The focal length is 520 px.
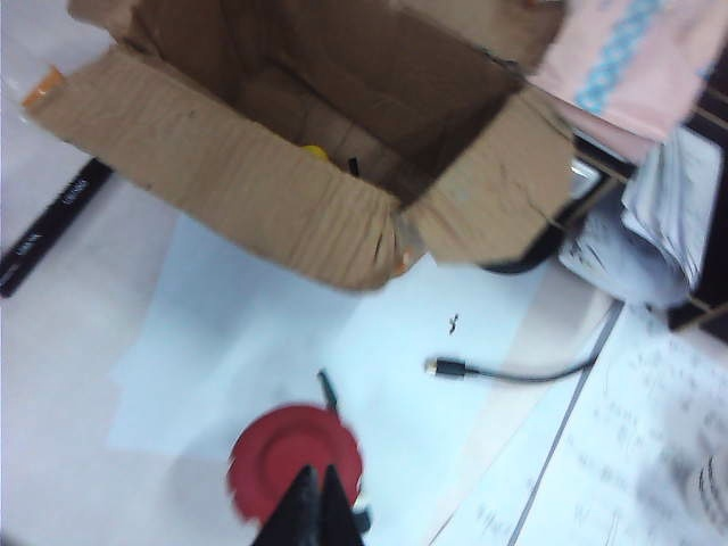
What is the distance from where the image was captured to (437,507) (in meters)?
0.321

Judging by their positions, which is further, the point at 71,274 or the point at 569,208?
the point at 569,208

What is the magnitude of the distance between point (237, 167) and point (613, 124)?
220mm

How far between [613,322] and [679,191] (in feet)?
0.382

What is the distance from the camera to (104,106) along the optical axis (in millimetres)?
262

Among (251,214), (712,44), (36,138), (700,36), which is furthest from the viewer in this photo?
(36,138)

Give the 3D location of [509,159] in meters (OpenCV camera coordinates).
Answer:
(0.070, -0.057, 0.262)

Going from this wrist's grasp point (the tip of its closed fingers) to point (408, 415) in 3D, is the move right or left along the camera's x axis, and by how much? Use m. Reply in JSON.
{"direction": "right", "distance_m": 0.034}

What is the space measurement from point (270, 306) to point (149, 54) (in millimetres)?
169

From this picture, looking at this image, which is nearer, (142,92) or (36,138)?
(142,92)

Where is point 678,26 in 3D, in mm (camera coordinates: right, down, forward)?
(177, -141, 298)

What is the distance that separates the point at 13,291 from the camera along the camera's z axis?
0.320 metres

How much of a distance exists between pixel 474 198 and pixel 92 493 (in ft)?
0.851

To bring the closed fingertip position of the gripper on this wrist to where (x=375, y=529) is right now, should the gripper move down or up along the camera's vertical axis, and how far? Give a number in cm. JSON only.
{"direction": "down", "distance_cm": 11.6}

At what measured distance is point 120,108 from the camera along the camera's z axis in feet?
0.859

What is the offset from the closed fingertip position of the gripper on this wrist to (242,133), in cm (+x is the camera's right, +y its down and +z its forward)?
(-5.6, -10.7, 16.6)

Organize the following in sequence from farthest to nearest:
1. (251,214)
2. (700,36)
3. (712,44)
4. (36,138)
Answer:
1. (36,138)
2. (712,44)
3. (700,36)
4. (251,214)

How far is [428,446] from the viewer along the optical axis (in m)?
0.337

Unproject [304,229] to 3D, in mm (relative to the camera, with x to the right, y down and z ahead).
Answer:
(-33, -21, 257)

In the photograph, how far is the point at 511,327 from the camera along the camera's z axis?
39.4 centimetres

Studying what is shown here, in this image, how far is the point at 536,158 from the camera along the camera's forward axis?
265 millimetres

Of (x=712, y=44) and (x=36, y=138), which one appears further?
(x=36, y=138)

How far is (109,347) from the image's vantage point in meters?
0.322

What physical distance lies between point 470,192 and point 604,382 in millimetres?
218

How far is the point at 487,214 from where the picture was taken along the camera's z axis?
25.8cm

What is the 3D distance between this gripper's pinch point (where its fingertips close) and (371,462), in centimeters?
24.4
